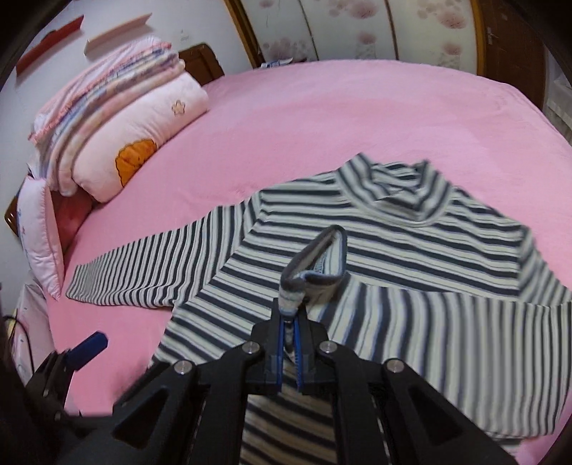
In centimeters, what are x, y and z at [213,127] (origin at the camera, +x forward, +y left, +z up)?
(60.0, 23.7, 38.3)

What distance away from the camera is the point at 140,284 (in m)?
0.28

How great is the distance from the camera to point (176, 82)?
0.59 metres

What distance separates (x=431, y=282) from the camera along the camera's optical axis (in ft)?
0.56

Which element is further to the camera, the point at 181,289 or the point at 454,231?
the point at 181,289

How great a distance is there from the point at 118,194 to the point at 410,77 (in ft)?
3.75

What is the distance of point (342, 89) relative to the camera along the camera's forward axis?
21.51 inches

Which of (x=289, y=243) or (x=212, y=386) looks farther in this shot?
(x=289, y=243)

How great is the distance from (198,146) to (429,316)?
0.63 metres

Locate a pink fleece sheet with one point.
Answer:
(322, 118)

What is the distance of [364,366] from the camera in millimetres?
69

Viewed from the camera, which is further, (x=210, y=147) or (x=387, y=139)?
(x=210, y=147)

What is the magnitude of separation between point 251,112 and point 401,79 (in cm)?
56.1

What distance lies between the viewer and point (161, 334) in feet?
0.75

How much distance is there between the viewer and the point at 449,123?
31.5 centimetres

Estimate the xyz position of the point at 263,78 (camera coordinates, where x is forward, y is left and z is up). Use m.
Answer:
(0.942, 0.132, 0.924)

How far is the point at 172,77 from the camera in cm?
57.3

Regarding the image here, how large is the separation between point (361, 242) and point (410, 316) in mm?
90
